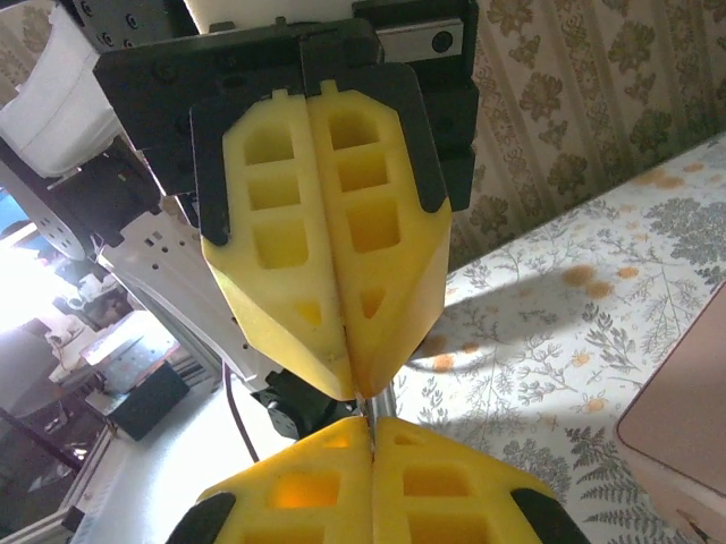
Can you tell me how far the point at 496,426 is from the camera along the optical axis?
0.443m

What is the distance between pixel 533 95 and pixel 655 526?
0.576 meters

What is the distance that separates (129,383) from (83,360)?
19.80 inches

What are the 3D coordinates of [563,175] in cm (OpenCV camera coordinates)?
(32.6, -16.0, 72.9)

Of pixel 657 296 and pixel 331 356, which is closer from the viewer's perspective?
pixel 331 356

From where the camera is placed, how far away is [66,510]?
66.4cm

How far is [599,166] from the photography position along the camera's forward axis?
72.6 cm

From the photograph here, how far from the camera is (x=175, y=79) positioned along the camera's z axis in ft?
0.366

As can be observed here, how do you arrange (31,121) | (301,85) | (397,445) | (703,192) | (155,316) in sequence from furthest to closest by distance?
(155,316)
(703,192)
(31,121)
(301,85)
(397,445)

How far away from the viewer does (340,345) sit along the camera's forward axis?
0.081m

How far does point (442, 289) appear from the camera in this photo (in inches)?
3.94

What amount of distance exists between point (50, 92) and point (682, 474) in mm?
447

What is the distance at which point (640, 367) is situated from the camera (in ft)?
1.355

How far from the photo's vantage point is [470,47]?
5.11 inches

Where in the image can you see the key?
(386,399)

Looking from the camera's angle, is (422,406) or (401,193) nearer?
(401,193)

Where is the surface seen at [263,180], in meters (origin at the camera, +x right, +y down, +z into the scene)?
(-0.022, -0.019, 0.093)

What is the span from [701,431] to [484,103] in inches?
21.07
